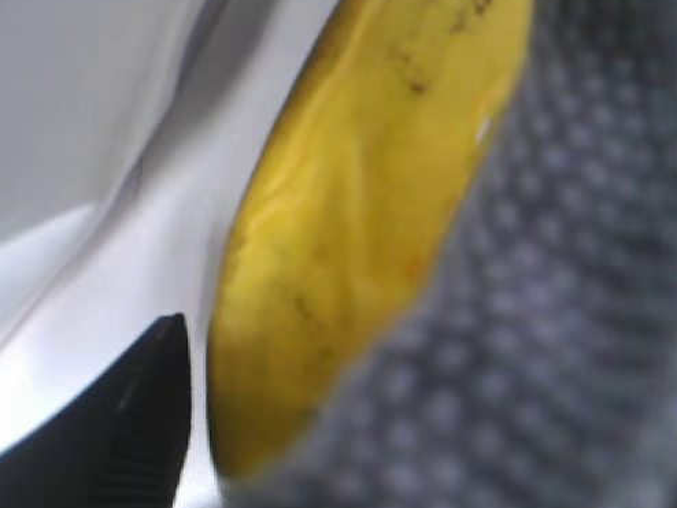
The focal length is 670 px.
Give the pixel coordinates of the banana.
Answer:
[359, 189]

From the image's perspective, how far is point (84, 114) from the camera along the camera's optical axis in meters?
0.147

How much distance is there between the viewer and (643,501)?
68 millimetres

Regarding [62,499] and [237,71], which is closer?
[62,499]

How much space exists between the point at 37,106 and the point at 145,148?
0.027 metres

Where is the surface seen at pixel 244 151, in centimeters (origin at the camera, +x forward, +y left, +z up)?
(14.3, 2.0, 2.2)

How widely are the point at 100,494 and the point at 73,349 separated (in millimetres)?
84

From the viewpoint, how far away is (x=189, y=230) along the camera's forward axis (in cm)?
14.6

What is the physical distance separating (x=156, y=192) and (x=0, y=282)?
4.2cm

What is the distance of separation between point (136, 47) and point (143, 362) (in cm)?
7.8

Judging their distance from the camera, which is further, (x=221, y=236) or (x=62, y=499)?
(x=221, y=236)

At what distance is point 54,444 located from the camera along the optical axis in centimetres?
7.9

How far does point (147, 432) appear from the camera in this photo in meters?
0.093

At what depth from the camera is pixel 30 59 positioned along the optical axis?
14.7 centimetres

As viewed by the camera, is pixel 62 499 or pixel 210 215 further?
pixel 210 215

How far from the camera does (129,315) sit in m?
0.149

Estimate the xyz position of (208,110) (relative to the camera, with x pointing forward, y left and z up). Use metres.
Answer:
(0.144, 0.028, 0.031)

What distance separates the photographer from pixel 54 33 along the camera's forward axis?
14.6 centimetres
